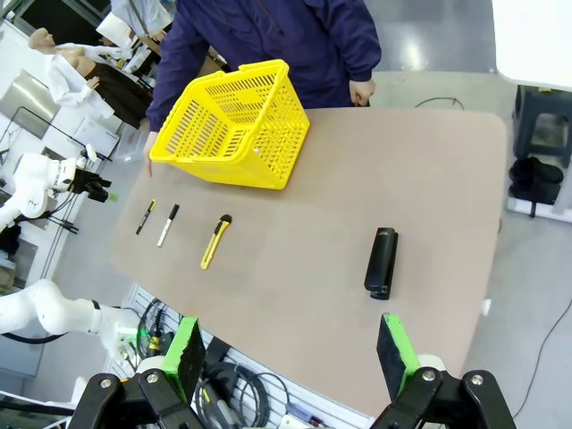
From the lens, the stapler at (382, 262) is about 0.500 meters away.
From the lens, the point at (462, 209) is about 0.504 meters away.
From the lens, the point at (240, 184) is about 0.788 meters away.
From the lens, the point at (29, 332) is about 3.004 meters away.
